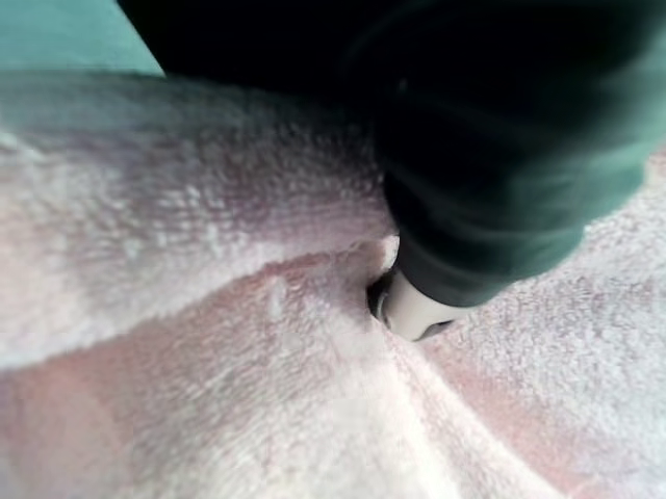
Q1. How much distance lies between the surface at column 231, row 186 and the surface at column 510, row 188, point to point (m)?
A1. 0.068 m

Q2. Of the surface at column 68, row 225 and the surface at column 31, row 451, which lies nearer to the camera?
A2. the surface at column 68, row 225

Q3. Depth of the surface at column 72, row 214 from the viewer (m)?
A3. 0.075 m

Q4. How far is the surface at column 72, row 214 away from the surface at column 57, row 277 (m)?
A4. 0.016 m

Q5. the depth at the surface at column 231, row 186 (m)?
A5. 0.089 m

